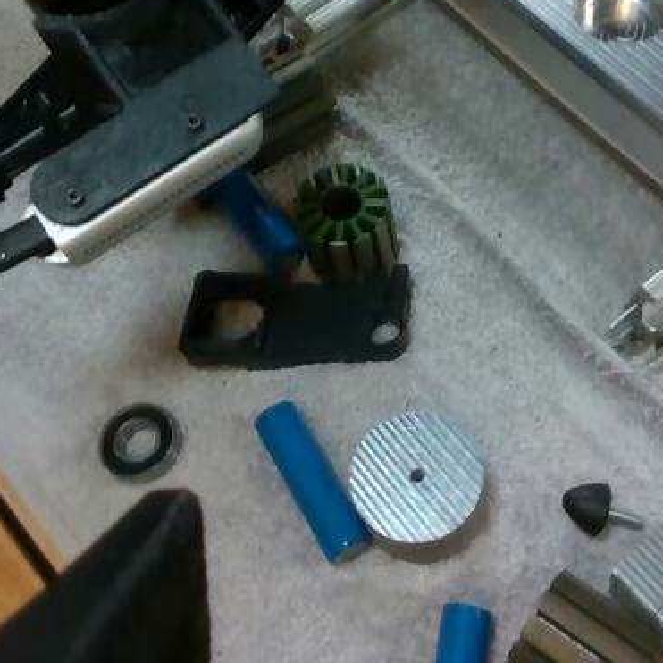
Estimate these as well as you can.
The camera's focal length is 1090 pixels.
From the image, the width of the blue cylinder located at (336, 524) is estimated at 1.7 cm.
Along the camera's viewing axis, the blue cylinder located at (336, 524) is 40.2 cm out.
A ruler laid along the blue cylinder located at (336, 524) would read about 6.5 cm.
